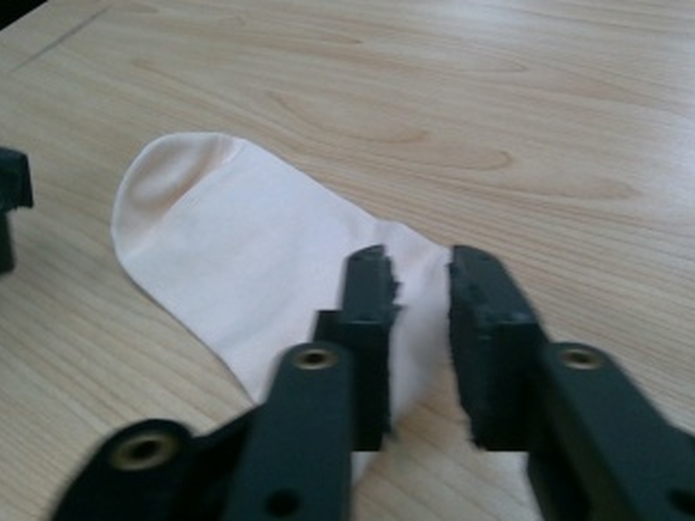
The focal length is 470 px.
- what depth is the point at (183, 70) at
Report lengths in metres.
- Approx. 0.297 meters
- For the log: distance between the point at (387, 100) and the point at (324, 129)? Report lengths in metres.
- Approx. 0.035 meters
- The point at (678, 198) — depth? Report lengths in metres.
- Approx. 0.167 meters
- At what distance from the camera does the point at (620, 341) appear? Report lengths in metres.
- Approx. 0.143 meters
